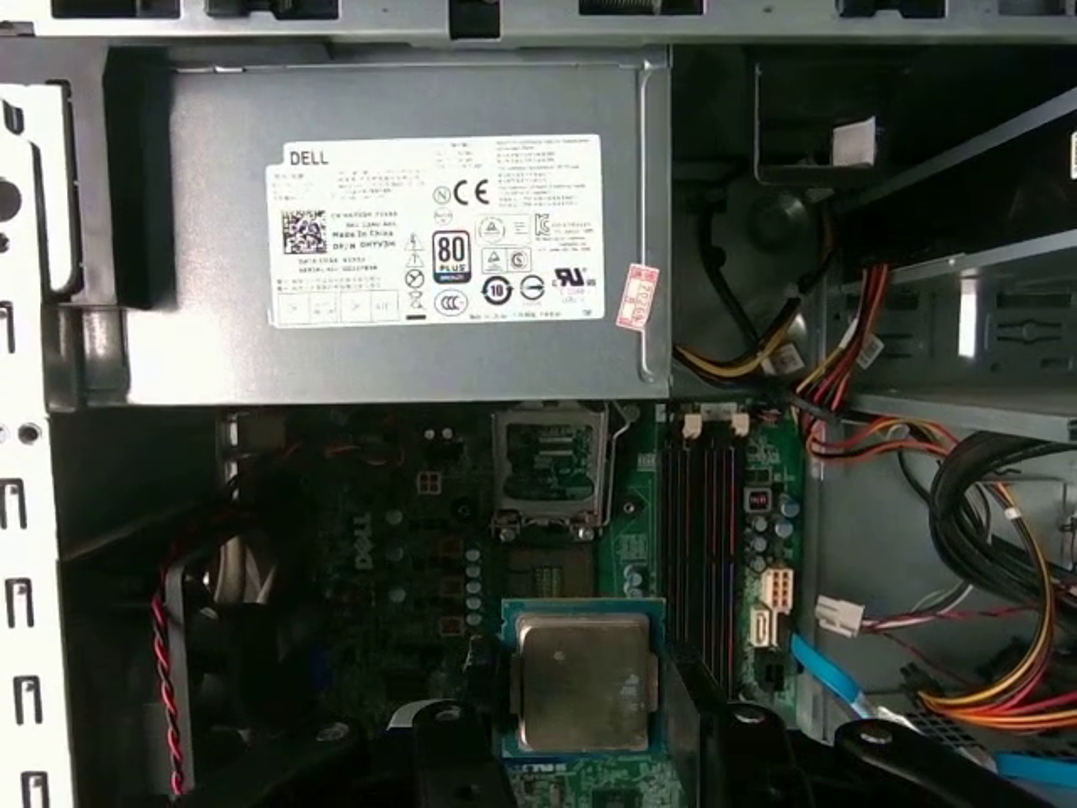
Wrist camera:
estimated width of the grey power supply seen at (389, 236): 78 millimeters
longest side of the grey power supply seen at (389, 236): 119 millimeters
deeper object, the cpu seen at (583, 680) vs the green motherboard seen at (406, 520): the green motherboard
sensor-to-grey power supply seen at (389, 236) distance: 154 millimeters
